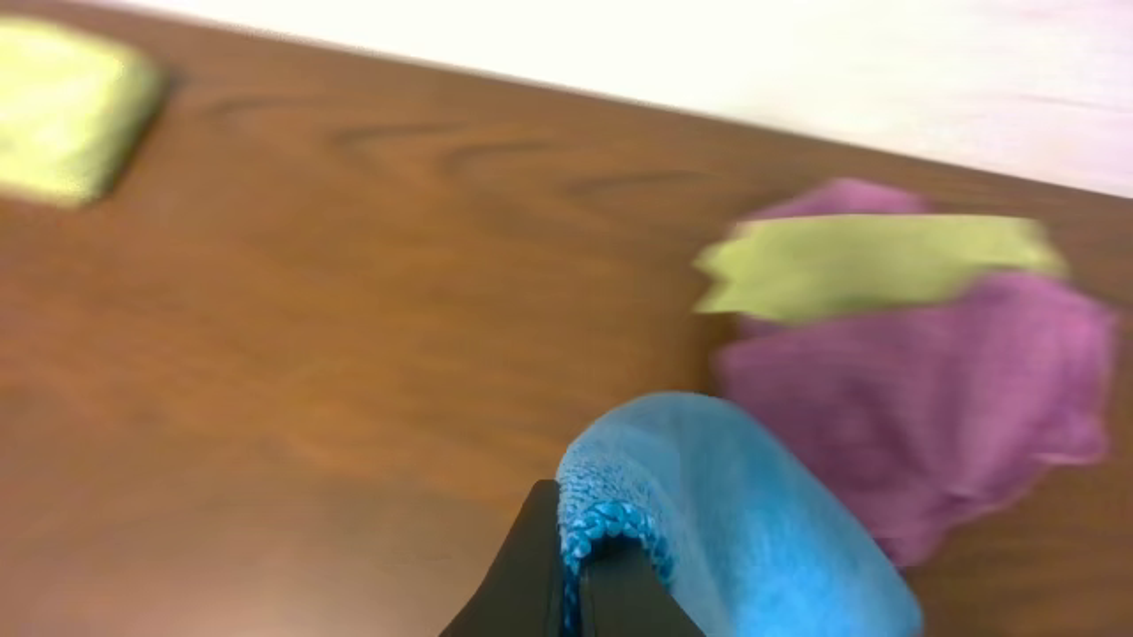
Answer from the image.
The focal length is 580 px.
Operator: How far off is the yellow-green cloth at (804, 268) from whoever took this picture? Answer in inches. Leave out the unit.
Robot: 14.9
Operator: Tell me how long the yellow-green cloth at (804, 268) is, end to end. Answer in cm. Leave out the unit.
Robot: 27.2
